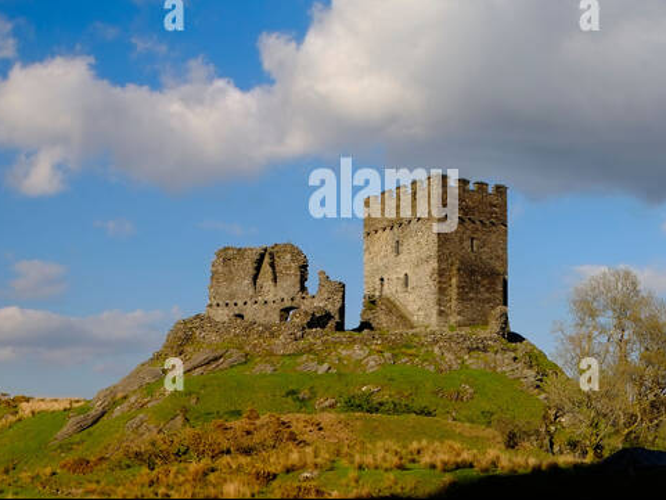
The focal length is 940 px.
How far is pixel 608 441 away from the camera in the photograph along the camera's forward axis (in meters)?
42.0

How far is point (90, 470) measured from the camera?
34.3 meters

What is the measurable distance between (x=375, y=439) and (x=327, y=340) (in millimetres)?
14357

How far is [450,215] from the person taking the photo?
56784 millimetres

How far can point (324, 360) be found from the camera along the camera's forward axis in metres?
46.7

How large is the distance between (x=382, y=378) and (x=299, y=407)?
503 centimetres

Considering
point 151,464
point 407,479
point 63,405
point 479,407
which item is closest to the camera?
point 407,479

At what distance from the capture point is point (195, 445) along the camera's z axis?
113 ft

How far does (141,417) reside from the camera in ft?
132

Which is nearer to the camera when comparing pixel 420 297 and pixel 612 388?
pixel 612 388

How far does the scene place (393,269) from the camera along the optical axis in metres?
59.6

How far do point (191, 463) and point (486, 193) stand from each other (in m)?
31.9

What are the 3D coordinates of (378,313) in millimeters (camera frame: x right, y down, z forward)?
(2893, 3961, 58292)

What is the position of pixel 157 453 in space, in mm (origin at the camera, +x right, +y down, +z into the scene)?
(-6388, 7453, 34752)

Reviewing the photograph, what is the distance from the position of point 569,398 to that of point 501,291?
51.9 feet

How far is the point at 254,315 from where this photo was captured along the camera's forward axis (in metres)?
63.0

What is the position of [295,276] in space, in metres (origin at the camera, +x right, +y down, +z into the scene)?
(-2.39, 1.74, 62.05)

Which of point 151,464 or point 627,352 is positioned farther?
point 627,352

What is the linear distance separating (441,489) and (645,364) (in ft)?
86.4

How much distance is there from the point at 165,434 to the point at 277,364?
9787 millimetres

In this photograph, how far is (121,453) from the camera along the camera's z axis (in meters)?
36.1

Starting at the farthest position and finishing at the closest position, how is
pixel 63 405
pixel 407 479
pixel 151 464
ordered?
1. pixel 63 405
2. pixel 151 464
3. pixel 407 479

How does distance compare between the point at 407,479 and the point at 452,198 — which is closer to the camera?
the point at 407,479
